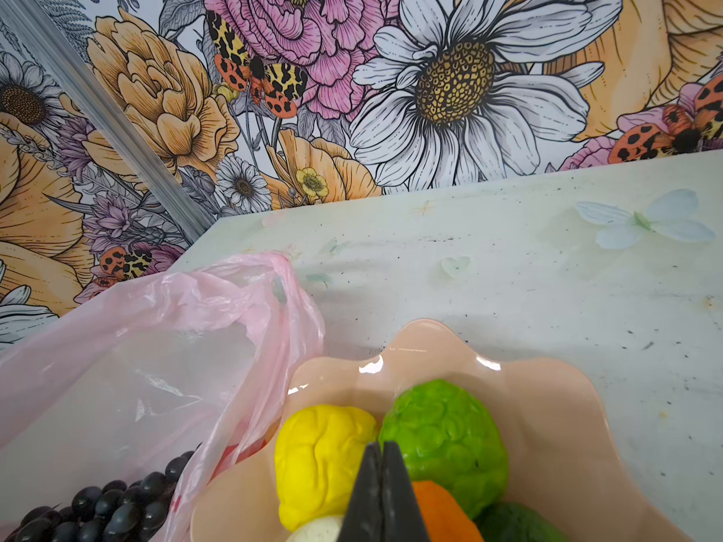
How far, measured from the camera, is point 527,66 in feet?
1.157

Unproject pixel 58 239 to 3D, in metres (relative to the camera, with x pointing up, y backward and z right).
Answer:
(0.050, -0.572, -0.525)

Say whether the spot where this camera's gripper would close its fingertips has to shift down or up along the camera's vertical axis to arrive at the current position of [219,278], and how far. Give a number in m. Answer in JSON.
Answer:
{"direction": "up", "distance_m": 0.048}

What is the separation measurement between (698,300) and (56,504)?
1.898 ft

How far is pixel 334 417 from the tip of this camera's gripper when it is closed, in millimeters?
92

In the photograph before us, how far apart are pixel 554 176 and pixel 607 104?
86 mm

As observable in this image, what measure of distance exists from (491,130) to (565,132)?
3.52 inches

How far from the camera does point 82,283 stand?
59.3 centimetres

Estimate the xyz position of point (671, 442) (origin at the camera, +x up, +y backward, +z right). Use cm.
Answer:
(-9.9, -17.0, 19.1)

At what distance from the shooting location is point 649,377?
19.7 centimetres

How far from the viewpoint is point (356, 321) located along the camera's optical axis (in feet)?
1.124

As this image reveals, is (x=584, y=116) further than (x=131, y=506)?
Yes

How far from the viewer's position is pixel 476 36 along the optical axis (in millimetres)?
354

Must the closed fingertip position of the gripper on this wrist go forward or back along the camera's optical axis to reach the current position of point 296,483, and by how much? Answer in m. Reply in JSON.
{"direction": "forward", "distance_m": 0.070}

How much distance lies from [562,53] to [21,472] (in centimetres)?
65.0

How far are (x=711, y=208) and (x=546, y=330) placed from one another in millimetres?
204

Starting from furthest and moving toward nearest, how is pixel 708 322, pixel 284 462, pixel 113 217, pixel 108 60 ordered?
pixel 113 217 → pixel 108 60 → pixel 708 322 → pixel 284 462

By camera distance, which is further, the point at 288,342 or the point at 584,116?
the point at 584,116

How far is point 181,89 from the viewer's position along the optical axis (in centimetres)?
55.5

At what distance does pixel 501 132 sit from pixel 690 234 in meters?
0.232

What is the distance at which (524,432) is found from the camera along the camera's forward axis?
0.578 ft

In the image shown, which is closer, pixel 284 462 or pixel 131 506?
pixel 284 462

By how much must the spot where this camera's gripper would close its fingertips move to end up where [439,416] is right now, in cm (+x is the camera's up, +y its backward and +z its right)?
(-2.0, -7.0, 3.8)

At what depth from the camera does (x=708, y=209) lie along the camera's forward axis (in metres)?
0.273

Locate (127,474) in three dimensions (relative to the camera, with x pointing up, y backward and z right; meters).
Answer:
(-0.196, -0.317, -0.238)

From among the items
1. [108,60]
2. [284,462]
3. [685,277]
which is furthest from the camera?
[108,60]

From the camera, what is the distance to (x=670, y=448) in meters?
0.168
